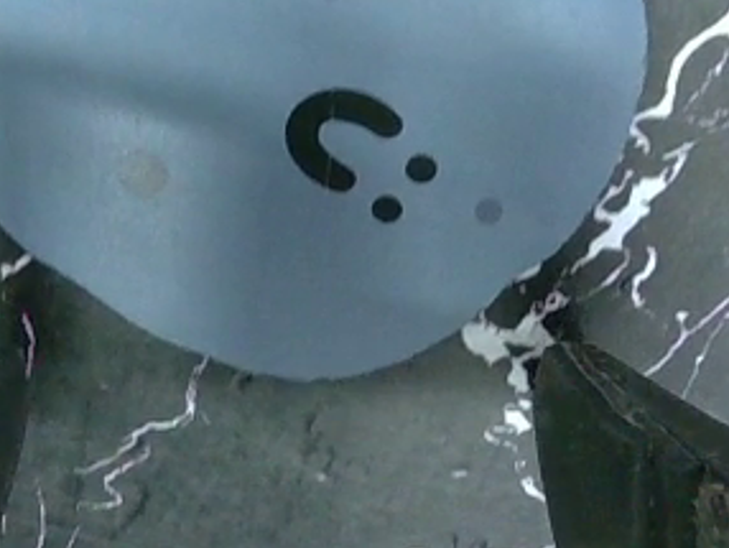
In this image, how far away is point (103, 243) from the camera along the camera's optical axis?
0.14m

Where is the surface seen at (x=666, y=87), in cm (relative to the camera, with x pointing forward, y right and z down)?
(13.2, 4.0, -2.5)

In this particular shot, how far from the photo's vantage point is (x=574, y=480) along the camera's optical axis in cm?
13.0

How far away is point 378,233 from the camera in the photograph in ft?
0.46

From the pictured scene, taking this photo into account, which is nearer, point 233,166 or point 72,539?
point 233,166

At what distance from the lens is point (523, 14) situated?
0.415ft

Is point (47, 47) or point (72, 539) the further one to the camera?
point (72, 539)

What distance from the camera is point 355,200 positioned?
13.8cm

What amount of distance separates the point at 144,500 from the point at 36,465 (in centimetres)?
1.8

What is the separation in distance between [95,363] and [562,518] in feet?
0.24

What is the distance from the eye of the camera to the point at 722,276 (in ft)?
0.48

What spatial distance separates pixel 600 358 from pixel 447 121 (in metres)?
0.04

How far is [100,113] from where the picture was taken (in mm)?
132

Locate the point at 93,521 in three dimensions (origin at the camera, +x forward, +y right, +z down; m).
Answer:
(0.169, -0.046, 0.042)

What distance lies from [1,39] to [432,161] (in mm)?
59

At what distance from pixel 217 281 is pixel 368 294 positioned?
0.02 metres

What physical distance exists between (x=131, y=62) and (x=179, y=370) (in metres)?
0.05

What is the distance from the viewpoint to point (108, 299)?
145 millimetres

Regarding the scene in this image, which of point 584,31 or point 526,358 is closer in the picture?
point 584,31

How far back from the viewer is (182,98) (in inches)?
5.16

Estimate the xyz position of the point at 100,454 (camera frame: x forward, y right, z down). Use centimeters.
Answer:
(16.2, -4.3, 2.9)
